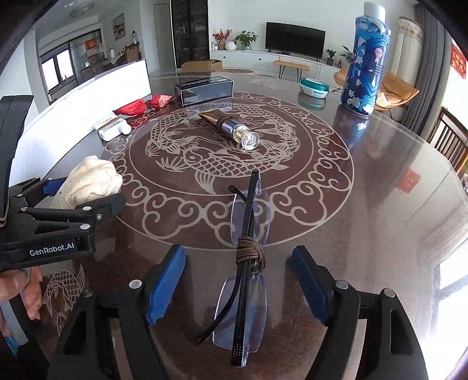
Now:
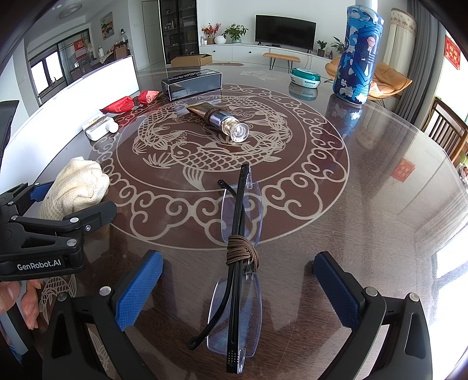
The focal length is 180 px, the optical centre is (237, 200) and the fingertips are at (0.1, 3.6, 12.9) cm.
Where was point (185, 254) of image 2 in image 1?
[194, 253]
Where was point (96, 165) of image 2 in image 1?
[110, 164]
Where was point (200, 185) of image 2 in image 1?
[211, 189]
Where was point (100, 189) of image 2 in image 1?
[113, 188]
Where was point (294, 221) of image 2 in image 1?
[299, 226]
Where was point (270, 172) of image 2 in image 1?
[278, 180]
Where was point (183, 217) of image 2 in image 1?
[194, 219]
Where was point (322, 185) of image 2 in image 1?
[327, 193]
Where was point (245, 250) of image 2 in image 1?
[254, 250]
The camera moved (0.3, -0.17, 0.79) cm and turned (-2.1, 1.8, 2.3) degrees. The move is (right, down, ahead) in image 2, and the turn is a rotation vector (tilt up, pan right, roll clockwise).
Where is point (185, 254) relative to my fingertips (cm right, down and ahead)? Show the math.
Same point in image 1: (194, 253)
Lens distortion: small
Without the rotation = (194, 253) rotated by (2.1, -1.8, -2.3) degrees = (190, 248)
Parallax in y = 248 − 254 = -6 px, too small to triangulate
Estimated depth ≈ 11.7 cm
Right of the camera ≈ -3.6 cm
Down from the camera ≈ 3.7 cm
From the fingertips = (right, down, depth) − fingertips = (-3.6, 3.7, 11.7) − (0.1, 3.6, 12.9) = (-3.7, 0.1, -1.2) cm
If I closed now, would that point be between the fingertips? maybe
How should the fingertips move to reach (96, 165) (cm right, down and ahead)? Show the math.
Same point in image 1: (110, 164)
Lens distortion: too large to triangulate
Estimated depth ≈ 13.2 cm
Right of the camera ≈ -13.6 cm
Down from the camera ≈ -3.4 cm
From the fingertips = (right, down, depth) − fingertips = (-13.6, -3.4, 13.2) − (0.1, 3.6, 12.9) = (-13.7, -7.0, 0.3) cm
If I closed now, would that point be between the fingertips? no
